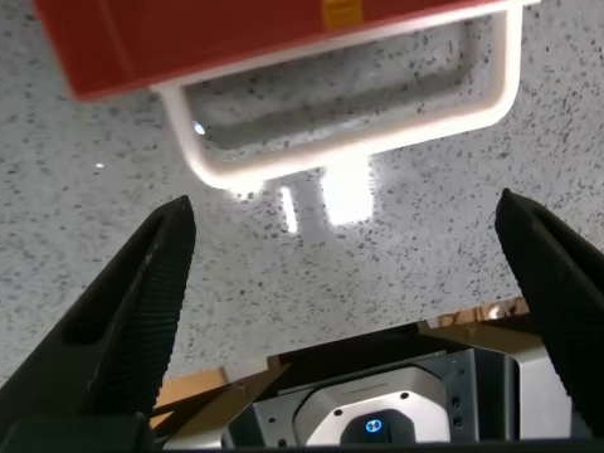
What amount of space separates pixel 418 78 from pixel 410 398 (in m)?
0.28

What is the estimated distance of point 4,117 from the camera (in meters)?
0.19

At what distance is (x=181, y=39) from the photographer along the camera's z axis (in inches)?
7.18

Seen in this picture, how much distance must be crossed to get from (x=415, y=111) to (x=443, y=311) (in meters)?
0.14

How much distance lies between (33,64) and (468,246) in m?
0.25

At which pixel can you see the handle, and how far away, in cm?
[336,142], 18.3 cm

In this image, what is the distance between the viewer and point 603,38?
0.674 ft

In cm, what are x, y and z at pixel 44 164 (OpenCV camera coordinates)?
(-12.6, -3.1, 20.2)

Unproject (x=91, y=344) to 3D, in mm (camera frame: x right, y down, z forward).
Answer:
(-38, 21, 74)

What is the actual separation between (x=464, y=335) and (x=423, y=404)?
7.4 cm

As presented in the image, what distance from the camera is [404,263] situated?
25.4 cm

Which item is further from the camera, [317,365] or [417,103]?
[317,365]

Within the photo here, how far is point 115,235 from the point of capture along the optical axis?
223 millimetres

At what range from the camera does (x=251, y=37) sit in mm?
185

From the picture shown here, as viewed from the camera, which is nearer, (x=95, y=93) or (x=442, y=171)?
(x=95, y=93)

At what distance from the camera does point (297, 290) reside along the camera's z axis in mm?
253

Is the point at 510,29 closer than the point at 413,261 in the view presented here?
Yes

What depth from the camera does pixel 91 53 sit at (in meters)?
0.15
